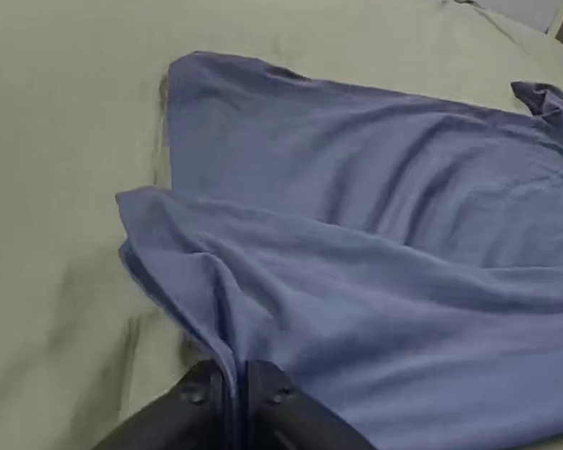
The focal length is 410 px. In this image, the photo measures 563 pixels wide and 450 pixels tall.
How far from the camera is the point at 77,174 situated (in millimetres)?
232

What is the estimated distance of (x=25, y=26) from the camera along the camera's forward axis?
33.9 centimetres

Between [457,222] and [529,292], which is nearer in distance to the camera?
[529,292]

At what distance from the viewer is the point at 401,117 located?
1.164 ft

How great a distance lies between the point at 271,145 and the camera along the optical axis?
0.943 feet

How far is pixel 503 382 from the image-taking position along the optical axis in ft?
0.620

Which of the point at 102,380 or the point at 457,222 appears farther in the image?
the point at 457,222

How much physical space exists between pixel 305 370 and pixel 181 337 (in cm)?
6.3

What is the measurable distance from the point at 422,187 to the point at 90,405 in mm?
255

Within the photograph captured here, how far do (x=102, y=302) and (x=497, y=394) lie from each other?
0.206m

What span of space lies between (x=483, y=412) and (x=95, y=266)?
0.211 m

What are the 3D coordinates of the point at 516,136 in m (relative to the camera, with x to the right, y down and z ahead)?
(0.261, -0.091, 0.398)

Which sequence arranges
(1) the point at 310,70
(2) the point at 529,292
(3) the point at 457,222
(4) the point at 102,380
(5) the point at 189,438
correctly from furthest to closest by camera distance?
(1) the point at 310,70 > (3) the point at 457,222 > (2) the point at 529,292 > (4) the point at 102,380 > (5) the point at 189,438

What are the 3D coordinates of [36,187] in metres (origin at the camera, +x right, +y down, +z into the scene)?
(-0.149, -0.021, 0.217)

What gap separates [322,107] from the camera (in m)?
0.336

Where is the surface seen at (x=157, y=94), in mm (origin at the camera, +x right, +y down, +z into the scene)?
(-99, -105, 307)

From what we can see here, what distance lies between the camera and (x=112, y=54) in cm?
33.5

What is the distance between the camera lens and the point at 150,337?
18.3cm

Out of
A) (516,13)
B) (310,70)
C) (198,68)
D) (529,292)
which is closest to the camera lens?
(529,292)

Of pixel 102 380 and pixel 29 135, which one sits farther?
pixel 29 135

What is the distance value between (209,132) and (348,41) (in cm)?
29.7

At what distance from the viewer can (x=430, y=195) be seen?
29.1 centimetres

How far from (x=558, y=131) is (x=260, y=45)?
0.381m
